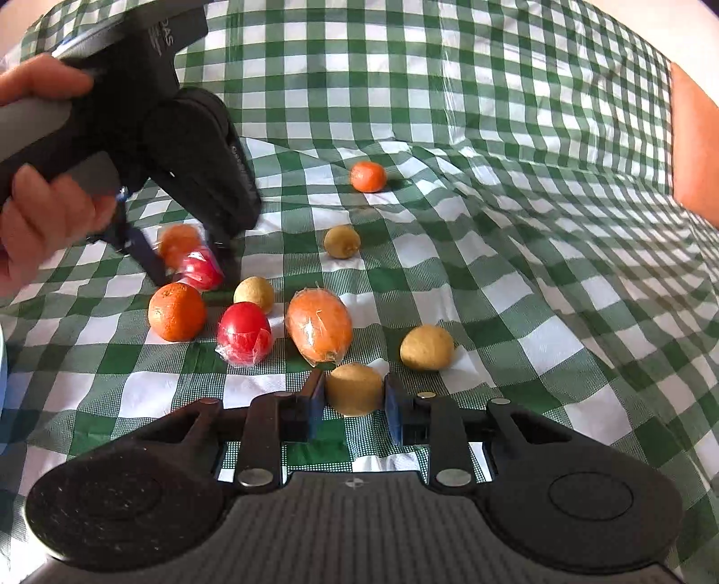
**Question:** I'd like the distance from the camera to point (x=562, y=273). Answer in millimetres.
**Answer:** 253

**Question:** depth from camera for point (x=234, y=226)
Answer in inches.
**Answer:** 6.8

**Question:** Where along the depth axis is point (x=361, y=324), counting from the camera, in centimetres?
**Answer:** 20.3

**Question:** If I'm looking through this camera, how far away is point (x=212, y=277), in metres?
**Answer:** 0.208

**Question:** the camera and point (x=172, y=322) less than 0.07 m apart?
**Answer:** nope

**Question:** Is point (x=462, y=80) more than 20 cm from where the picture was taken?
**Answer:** yep

